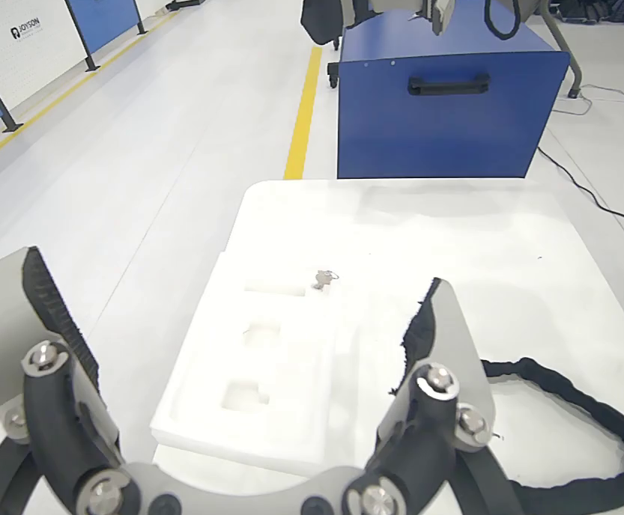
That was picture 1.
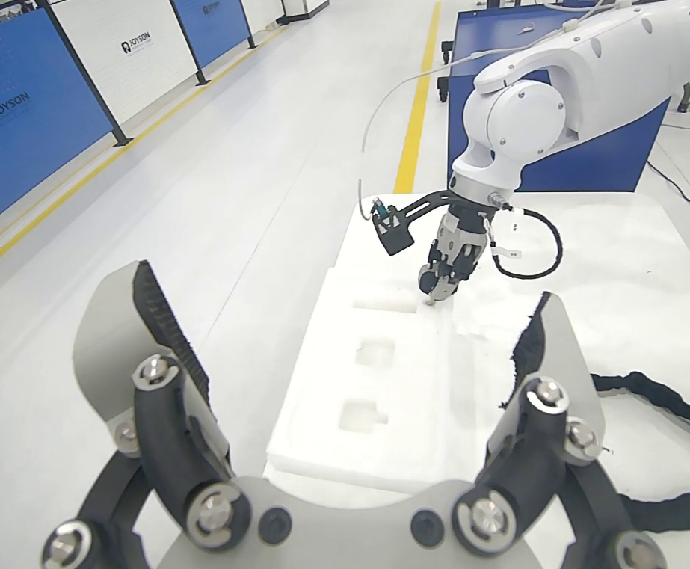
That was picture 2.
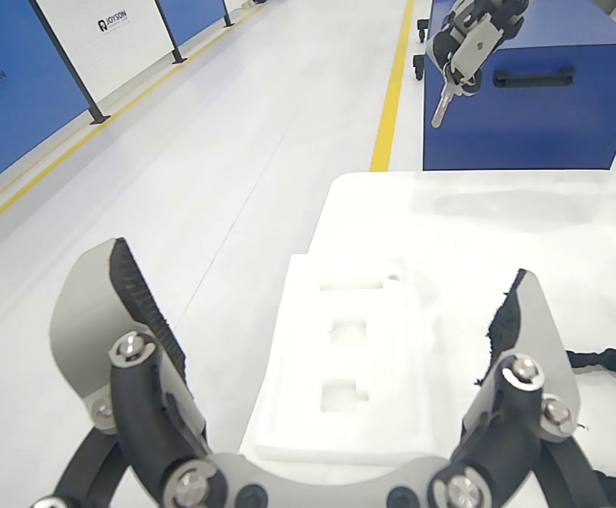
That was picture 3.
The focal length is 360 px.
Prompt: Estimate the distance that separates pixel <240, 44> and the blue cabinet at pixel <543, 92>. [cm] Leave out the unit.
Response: 414.9

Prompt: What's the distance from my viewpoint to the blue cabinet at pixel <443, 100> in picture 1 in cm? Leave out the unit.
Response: 75.4

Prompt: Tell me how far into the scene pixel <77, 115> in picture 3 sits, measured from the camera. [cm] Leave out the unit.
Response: 296.3

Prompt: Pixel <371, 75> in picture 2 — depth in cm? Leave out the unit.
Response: 312.2

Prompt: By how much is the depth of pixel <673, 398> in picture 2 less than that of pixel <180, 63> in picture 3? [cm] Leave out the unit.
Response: 359.9

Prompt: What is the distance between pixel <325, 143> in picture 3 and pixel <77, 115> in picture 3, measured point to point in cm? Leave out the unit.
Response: 222.4

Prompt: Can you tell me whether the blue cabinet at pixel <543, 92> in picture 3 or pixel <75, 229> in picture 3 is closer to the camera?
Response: blue cabinet at pixel <543, 92> in picture 3

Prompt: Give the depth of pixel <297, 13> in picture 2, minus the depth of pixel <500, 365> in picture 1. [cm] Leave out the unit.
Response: 480.3

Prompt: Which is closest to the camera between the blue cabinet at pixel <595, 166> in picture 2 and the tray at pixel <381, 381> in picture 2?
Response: tray

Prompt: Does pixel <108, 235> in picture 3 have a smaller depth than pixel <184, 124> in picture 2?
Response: Yep.

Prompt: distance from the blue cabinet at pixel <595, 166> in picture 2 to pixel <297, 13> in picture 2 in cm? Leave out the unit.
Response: 614.5

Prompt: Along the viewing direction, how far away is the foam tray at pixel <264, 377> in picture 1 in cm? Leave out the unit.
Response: 44.3

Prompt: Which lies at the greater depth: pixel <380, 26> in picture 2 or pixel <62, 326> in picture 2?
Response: pixel <380, 26> in picture 2

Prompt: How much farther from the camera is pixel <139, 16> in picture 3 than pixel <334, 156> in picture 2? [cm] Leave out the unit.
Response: 124.0

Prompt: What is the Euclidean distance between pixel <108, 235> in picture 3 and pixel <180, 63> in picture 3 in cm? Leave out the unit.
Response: 293.5

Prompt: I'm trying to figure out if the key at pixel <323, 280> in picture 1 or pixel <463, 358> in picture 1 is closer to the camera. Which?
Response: pixel <463, 358> in picture 1

